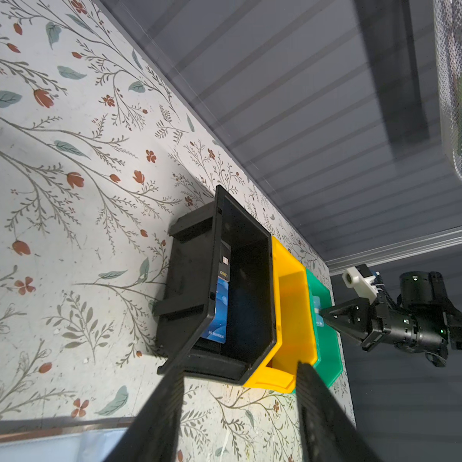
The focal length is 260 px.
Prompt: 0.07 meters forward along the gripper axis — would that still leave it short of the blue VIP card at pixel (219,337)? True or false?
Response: True

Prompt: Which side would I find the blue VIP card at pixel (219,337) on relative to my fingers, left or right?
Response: Left

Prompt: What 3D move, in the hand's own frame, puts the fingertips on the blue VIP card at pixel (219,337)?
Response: 0.022 meters left / 0.154 meters down / 0.156 meters forward

